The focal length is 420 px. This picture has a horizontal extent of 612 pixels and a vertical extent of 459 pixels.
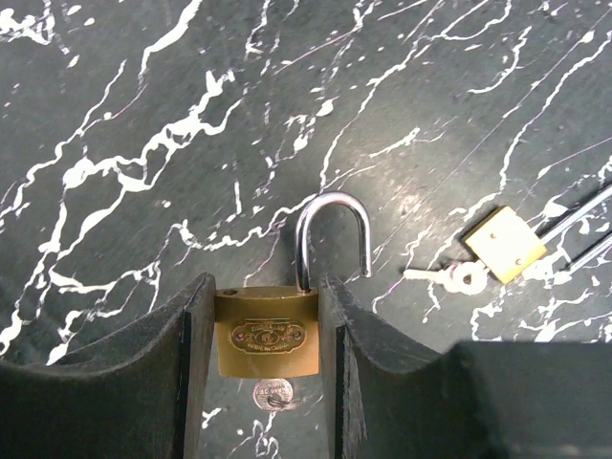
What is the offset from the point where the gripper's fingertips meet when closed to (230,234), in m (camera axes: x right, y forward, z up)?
(-0.027, 0.079, 0.016)

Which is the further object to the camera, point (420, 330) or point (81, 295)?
point (81, 295)

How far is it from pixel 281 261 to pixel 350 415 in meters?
0.159

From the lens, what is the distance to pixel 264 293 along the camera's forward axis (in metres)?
0.147

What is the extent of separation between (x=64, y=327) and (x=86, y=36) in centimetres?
17.1

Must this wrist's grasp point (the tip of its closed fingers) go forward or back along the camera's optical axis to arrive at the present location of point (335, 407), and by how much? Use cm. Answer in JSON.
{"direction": "back", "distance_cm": 6.1}

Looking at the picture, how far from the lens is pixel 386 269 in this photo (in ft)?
0.720

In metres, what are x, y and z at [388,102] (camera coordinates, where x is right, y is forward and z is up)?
(0.042, 0.214, 0.065)

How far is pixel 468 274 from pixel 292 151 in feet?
0.361

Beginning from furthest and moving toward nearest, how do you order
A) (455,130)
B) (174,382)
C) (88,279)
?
1. (88,279)
2. (455,130)
3. (174,382)

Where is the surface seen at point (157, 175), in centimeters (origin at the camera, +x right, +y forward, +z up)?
(-8.4, 23.0, 3.0)

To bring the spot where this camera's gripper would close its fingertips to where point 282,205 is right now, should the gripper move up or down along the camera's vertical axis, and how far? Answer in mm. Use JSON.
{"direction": "up", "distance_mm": 32}

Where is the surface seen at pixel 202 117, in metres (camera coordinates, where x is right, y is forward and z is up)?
(-0.057, 0.225, 0.061)

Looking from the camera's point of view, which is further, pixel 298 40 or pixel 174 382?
pixel 298 40

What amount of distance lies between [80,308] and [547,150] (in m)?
0.269

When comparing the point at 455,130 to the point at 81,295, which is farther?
the point at 81,295

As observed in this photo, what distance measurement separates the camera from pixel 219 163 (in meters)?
0.225

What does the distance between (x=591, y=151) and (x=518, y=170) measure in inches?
1.34

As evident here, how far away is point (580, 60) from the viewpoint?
0.203 m

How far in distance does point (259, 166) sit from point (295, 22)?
7.7cm

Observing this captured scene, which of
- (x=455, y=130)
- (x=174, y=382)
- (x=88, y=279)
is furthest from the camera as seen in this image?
(x=88, y=279)

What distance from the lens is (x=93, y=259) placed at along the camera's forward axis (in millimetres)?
237

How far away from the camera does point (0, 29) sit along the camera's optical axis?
23.4 centimetres

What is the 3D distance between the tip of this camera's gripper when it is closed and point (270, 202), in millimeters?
83

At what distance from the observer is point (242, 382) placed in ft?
0.763

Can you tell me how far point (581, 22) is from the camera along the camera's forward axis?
0.202 metres

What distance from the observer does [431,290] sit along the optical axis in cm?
21.8
